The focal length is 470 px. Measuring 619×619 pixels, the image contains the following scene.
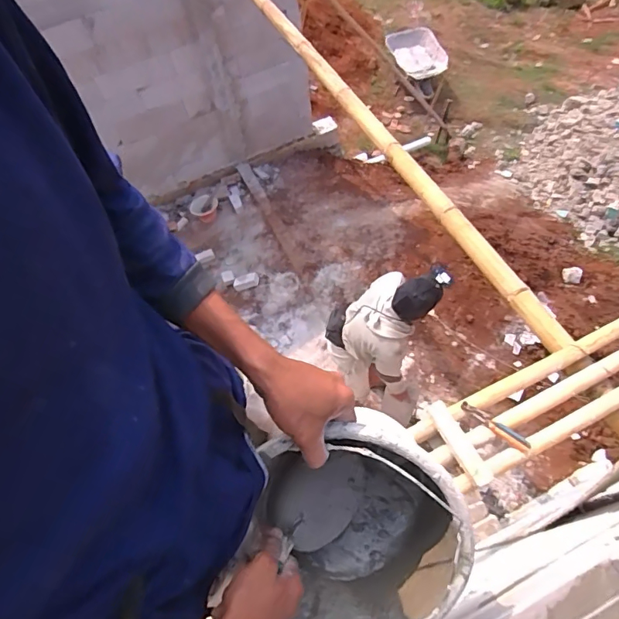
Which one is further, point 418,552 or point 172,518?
point 418,552

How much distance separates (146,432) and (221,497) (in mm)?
126

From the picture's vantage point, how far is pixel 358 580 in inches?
23.73

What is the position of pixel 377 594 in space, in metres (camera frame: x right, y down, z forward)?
(0.085, 0.352, 0.579)

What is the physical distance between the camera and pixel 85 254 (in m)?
0.294

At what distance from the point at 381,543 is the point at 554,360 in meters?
1.184

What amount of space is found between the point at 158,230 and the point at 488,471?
125.7 cm

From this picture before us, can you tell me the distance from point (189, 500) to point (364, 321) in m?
1.782

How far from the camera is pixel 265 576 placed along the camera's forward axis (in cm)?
48.0

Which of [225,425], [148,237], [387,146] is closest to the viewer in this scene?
[148,237]

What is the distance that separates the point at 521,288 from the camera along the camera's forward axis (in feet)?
5.651

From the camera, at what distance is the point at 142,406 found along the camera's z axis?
13.93 inches

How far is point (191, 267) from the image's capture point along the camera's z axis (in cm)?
45.6

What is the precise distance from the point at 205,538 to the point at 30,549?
217 mm

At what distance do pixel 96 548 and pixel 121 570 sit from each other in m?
0.058

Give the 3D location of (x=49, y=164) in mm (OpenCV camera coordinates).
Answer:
(-147, -82, 265)

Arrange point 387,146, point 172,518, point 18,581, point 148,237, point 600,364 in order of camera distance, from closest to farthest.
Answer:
point 18,581, point 172,518, point 148,237, point 600,364, point 387,146

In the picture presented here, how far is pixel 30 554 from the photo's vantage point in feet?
0.859

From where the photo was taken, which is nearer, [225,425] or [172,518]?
[172,518]

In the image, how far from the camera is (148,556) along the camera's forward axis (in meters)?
0.386

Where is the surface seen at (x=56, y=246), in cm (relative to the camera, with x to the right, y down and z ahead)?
(-14.3, -3.6, 26.4)

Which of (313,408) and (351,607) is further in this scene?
(351,607)

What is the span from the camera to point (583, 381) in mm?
1531
